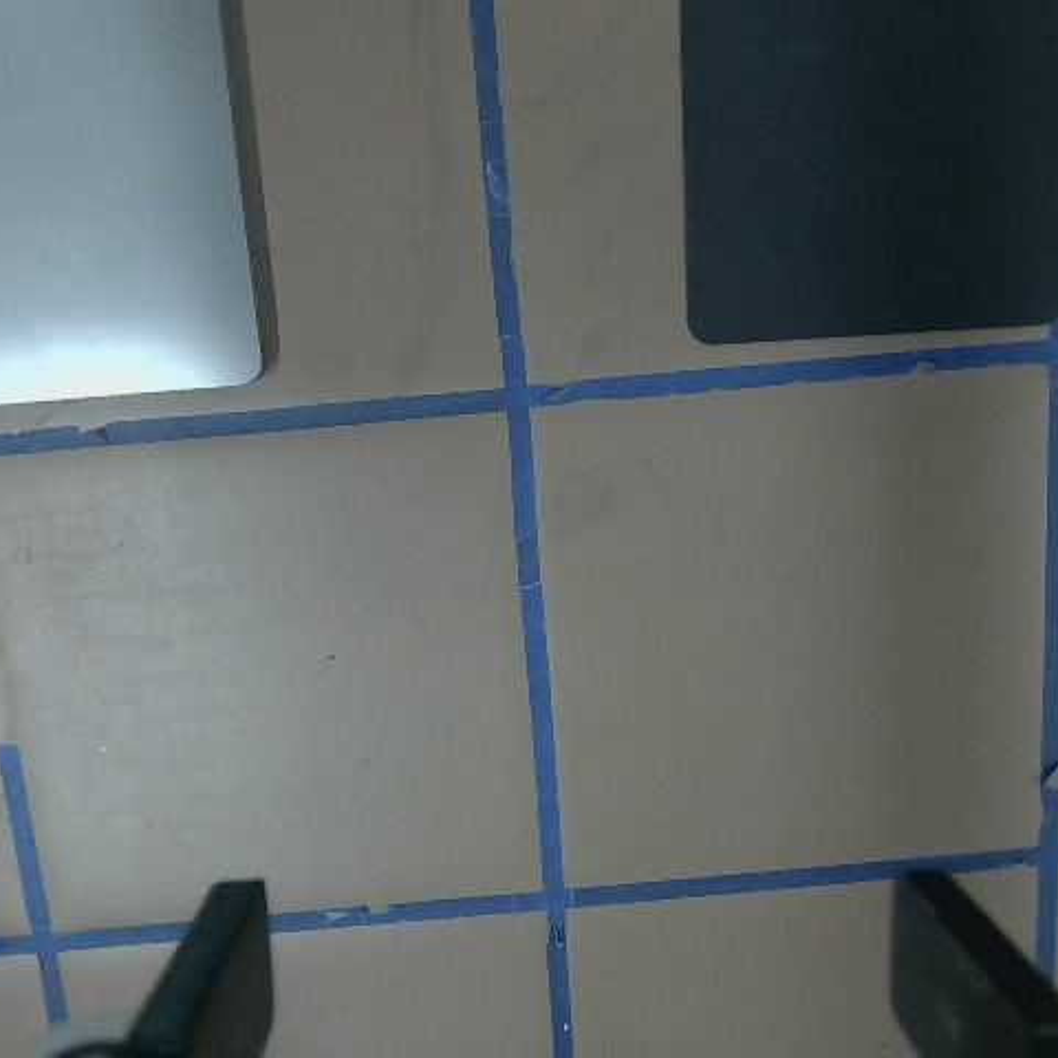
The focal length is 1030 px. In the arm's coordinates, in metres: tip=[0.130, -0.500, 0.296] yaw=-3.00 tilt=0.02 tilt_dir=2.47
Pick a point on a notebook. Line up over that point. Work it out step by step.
Notebook: at (9, 199)
Going straight down, the gripper lands at: (518, 574)
Offset right in the image ≈ -0.207 m
Offset up in the image ≈ 0.166 m
Image right, in the arm's axes = (cos(yaw), sin(yaw)) = (cos(-3.00), sin(-3.00)) = (-0.990, -0.141)
Image up, in the arm's axes = (-sin(yaw), cos(yaw)) = (0.141, -0.990)
Move = offset right · image right + offset up · image up = -0.207 · (-0.990, -0.141) + 0.166 · (0.141, -0.990) = (0.228, -0.135) m
Goal = tip + move = (0.130, -0.500) + (0.228, -0.135) = (0.358, -0.635) m
Distance to move = √(0.228² + (-0.135)²) = 0.265 m
Lined up already (within 0.02 m)? 0.265 ≥ 0.02, so no
